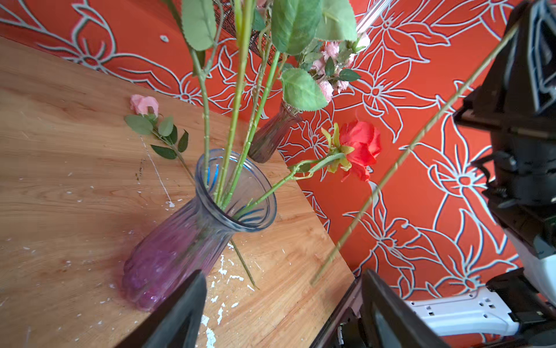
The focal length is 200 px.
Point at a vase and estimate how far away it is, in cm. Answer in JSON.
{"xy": [184, 245], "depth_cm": 22.3}
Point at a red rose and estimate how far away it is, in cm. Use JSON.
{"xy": [360, 135], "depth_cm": 26.2}
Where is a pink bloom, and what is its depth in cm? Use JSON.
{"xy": [140, 102], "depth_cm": 44.3}
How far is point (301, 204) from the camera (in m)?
0.765
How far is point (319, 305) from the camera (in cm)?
49.5
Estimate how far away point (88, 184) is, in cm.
31.1
